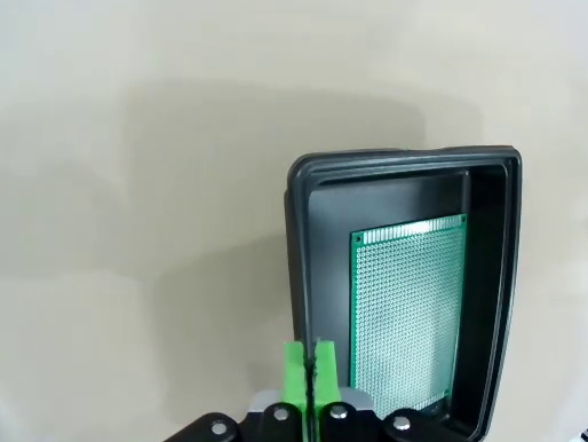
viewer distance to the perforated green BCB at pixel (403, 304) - 18.6cm
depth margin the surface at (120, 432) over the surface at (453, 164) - 5.4cm
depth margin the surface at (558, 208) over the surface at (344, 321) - 10.3cm
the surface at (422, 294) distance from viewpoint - 18.9cm
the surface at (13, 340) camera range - 18.3cm
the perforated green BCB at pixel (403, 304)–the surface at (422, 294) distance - 1.2cm
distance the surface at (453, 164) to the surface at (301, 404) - 10.9cm
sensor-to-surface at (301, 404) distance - 11.5cm
